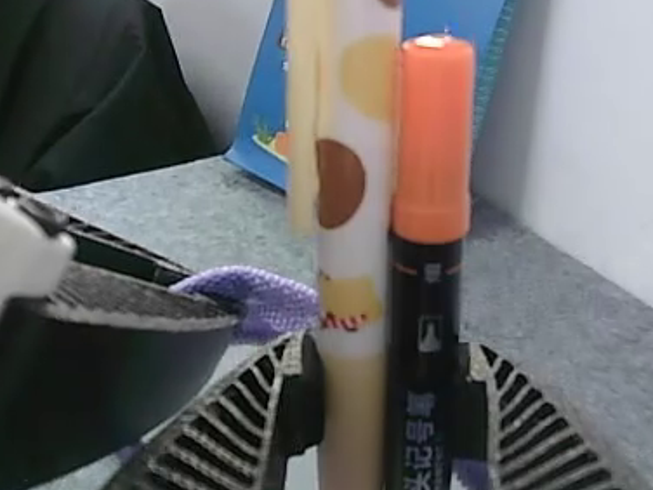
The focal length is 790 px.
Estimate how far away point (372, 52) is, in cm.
10.9
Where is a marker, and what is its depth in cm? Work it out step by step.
Position in the image: (429, 228)
Opposite edges: (390, 326), (459, 330)
Span in the image = √((459 - 390)² + (330 - 326)²) = 69 px
Physical span ≈ 1.1 cm
Distance from the camera = focal length · physical span / span in the image = 790 · 1.1 / 69 = 12.6 cm
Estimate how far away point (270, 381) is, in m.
0.118
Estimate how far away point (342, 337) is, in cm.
12.2
